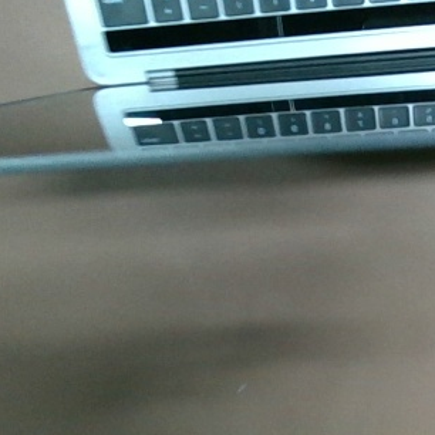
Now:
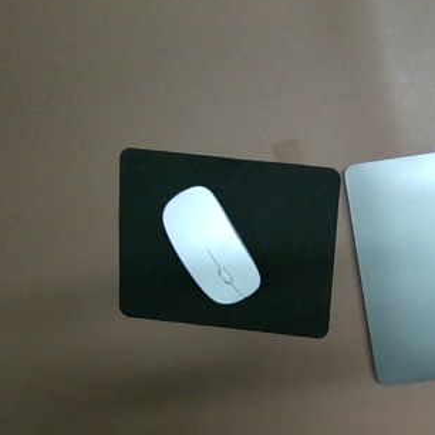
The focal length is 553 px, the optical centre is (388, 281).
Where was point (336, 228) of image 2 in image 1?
out of view
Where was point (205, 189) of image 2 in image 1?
out of view
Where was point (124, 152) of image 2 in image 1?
out of view
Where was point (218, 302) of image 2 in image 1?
out of view
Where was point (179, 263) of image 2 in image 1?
out of view
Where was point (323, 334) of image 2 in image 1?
out of view
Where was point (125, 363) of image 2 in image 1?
out of view
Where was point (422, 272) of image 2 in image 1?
out of view
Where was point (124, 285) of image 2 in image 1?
out of view
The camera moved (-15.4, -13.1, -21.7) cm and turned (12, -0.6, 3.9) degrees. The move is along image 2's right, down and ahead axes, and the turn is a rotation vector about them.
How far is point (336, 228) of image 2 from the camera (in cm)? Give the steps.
In image 1: out of view, so can't triangulate
Depth: about 51.0 cm
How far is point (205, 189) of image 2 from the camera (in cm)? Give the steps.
In image 1: out of view, so can't triangulate
Depth: about 49.8 cm
